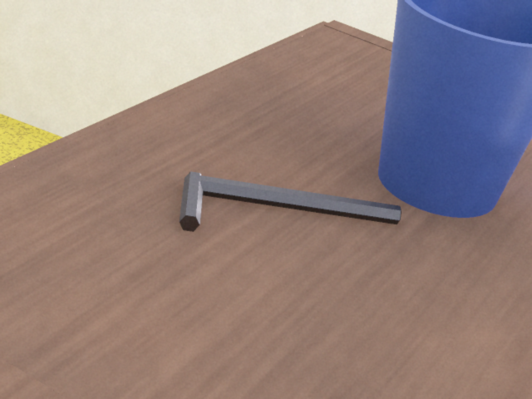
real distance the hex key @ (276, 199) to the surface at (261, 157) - 39 mm.
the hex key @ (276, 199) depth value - 361 mm.
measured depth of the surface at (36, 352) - 273 mm.
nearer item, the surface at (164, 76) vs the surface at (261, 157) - The surface at (261, 157).
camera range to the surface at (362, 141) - 425 mm.
